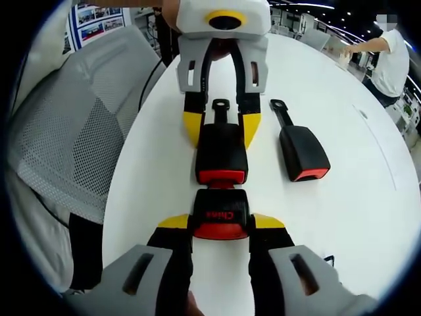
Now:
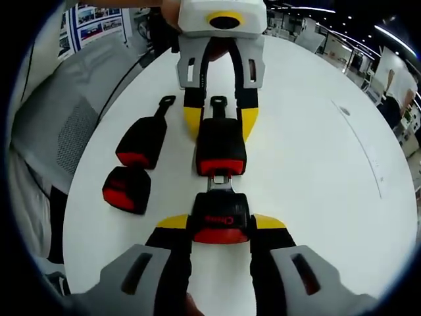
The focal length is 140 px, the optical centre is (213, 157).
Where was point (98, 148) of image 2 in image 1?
[141, 162]
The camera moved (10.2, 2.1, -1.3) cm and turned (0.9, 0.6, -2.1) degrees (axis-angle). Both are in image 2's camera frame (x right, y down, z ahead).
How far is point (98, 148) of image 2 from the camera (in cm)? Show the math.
In image 1: (141, 162)
Lens distortion: too large to triangulate
Estimated depth ≈ 18.0 cm
